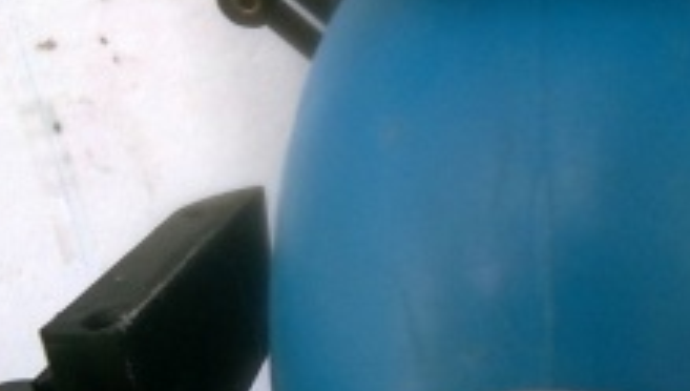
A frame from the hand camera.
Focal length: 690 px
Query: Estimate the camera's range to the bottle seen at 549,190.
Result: That's 6.6 cm.
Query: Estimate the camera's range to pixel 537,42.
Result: That's 6.9 cm.
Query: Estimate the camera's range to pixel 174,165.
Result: That's 28.8 cm.
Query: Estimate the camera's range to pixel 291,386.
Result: That's 7.8 cm.
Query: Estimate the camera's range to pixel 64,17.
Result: That's 28.2 cm.
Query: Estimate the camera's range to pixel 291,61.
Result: That's 26.3 cm.
